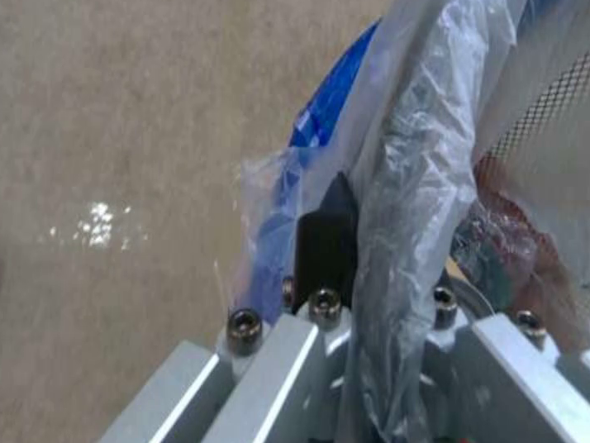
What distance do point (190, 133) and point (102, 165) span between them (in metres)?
0.12

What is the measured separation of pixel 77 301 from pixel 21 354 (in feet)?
0.21

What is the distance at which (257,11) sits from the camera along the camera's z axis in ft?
2.29

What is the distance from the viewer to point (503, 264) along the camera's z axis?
0.660 ft

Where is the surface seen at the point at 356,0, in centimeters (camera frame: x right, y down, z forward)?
(12.3, -32.6, 77.8)

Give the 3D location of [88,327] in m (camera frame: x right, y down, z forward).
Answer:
(-0.227, 0.087, 0.464)

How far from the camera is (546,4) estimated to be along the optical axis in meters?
0.12

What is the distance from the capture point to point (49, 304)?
463 millimetres

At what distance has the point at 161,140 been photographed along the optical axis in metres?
0.57

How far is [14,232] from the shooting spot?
1.578 feet

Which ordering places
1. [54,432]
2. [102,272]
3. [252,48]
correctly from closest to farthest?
1. [54,432]
2. [102,272]
3. [252,48]

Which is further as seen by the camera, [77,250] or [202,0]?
[202,0]

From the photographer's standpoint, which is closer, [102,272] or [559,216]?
[559,216]

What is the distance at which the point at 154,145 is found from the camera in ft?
1.84

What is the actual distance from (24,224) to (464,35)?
52.7cm

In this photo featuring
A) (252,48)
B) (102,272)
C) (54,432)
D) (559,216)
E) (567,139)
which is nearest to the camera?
(567,139)

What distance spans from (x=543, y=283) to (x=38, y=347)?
0.47m

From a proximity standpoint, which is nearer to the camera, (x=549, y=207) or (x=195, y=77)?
(x=549, y=207)

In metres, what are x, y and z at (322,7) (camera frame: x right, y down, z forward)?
(0.054, -0.302, 0.746)

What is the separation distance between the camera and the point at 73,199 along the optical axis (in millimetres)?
510

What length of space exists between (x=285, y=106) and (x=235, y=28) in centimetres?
13.8

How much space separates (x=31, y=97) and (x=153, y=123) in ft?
0.49

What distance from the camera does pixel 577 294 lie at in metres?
0.20
